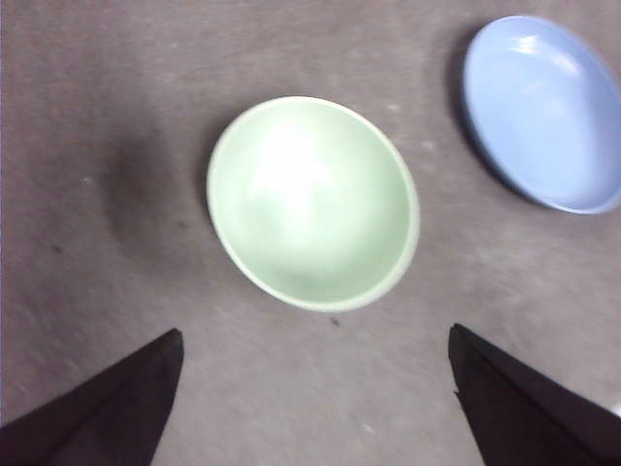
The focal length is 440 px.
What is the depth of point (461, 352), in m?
0.11
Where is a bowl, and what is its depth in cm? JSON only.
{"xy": [313, 202], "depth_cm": 32.5}
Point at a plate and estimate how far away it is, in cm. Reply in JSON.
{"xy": [548, 112], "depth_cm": 43.9}
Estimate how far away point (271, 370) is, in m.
0.29
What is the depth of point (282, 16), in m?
0.37
